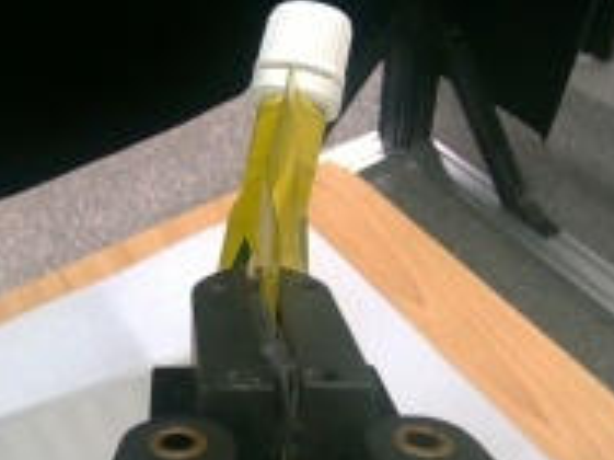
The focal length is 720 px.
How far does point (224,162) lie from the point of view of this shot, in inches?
59.7 in

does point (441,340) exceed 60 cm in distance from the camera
no

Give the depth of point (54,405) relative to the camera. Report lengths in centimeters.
24.4 cm

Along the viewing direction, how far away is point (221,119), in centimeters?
161.2 cm

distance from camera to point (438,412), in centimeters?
34.8 cm

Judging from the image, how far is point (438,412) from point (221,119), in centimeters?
133.3 cm

